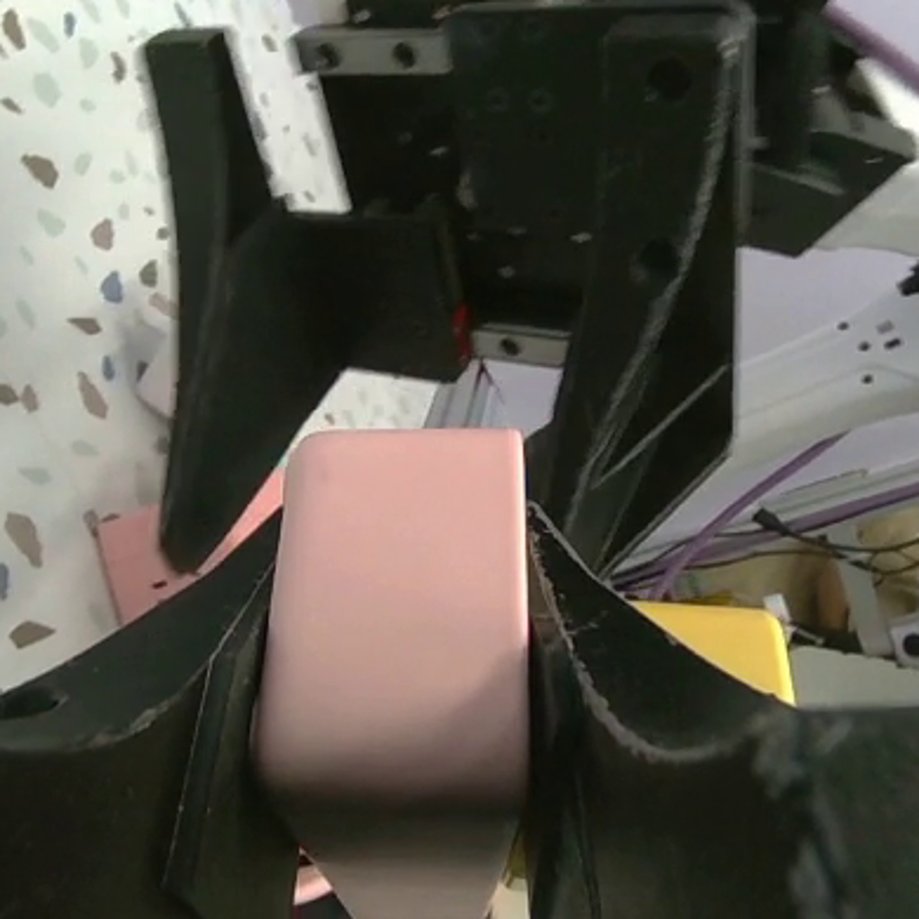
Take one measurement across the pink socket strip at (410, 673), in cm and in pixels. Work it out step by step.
True size ≈ 2.6 cm
Opposite edges: (262, 673), (526, 673)
Size in pixels = 526 - 262 = 264 px
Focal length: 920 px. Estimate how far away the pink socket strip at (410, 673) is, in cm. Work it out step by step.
Distance from the camera = focal length × true size / size in pixels = 920 × 2.6 / 264 = 9.1 cm
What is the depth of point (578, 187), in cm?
19.8
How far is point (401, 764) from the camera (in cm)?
8.6
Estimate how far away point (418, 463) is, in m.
0.10
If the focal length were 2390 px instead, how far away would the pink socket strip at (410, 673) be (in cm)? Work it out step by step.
Distance from the camera = focal length × true size / size in pixels = 2390 × 2.6 / 264 = 23.5 cm
